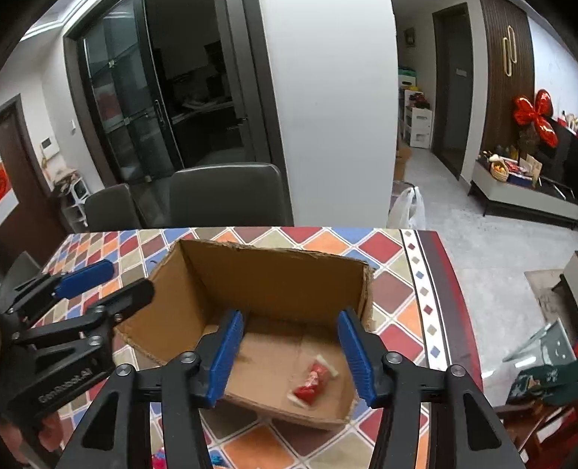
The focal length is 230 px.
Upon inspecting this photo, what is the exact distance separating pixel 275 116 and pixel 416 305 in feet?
3.435

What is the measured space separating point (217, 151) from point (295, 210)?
2.346m

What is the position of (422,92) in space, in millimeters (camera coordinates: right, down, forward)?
(1909, -2111, 2443)

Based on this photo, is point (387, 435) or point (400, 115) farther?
point (400, 115)

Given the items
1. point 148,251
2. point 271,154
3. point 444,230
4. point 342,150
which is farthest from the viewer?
point 444,230

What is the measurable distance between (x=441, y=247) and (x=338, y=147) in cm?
85.8

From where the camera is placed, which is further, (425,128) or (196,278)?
(425,128)

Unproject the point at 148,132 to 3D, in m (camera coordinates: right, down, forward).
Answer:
(-0.966, -0.723, 1.262)

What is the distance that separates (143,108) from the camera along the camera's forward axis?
1.134m

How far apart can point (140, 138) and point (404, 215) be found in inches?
73.23

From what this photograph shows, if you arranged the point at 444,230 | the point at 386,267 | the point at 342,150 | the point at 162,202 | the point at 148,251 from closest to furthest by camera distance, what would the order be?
the point at 386,267 < the point at 148,251 < the point at 342,150 < the point at 444,230 < the point at 162,202

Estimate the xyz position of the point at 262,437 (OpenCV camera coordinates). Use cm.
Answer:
(-3.3, 24.4, 19.5)

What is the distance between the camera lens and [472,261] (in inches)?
46.15

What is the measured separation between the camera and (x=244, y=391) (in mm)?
240

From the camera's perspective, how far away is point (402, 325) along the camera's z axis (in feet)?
0.949

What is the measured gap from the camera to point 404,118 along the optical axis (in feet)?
9.359

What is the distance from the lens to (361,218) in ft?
4.492

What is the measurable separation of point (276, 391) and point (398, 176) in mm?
1658

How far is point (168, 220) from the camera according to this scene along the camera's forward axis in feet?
5.778

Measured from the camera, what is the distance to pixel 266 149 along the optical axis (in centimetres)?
130.0

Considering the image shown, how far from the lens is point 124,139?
129.2 centimetres

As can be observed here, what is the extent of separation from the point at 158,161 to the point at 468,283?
2222 millimetres

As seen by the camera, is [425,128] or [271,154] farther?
[425,128]
